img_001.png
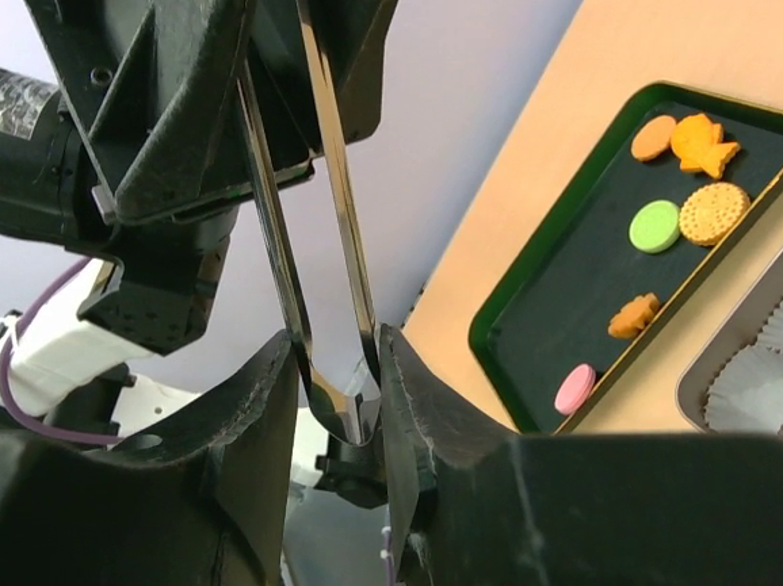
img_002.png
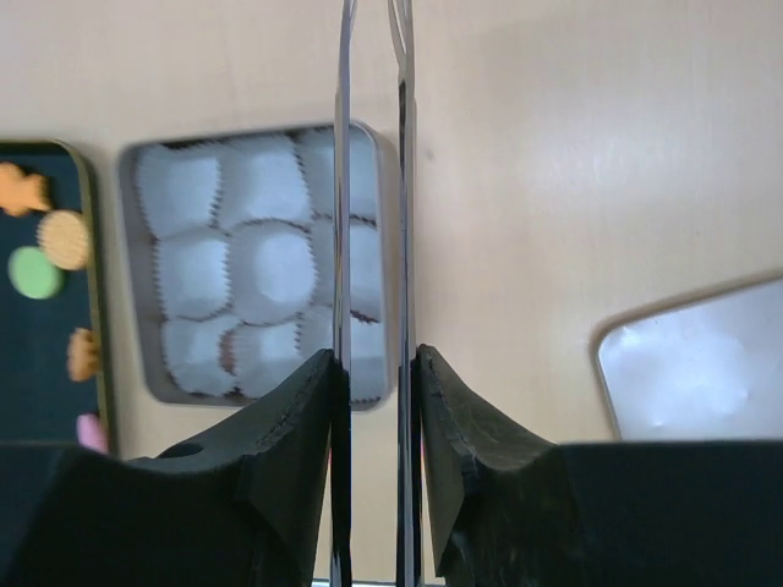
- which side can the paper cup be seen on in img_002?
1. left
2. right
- 1.
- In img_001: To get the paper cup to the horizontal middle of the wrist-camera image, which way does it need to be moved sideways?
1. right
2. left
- 2.
